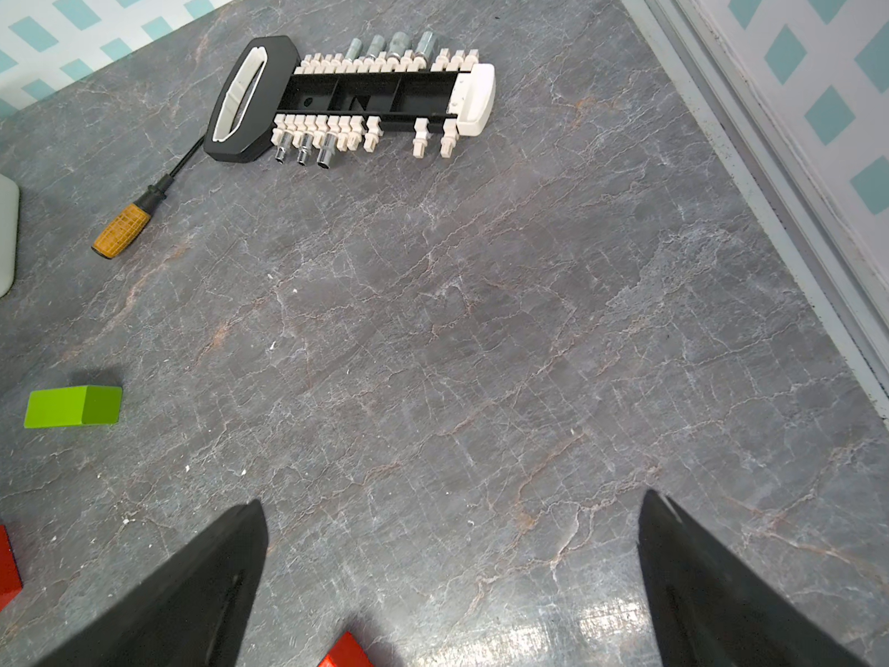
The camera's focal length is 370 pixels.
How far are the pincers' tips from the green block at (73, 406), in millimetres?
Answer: 367 millimetres
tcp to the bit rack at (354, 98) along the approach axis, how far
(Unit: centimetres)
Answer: 31.8 centimetres
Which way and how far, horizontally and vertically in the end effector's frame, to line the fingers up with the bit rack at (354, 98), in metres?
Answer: left 0.079 metres / up 0.106 metres
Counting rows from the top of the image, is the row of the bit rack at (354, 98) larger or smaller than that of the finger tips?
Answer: smaller
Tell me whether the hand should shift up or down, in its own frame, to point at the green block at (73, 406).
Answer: down
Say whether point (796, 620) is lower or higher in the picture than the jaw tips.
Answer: lower
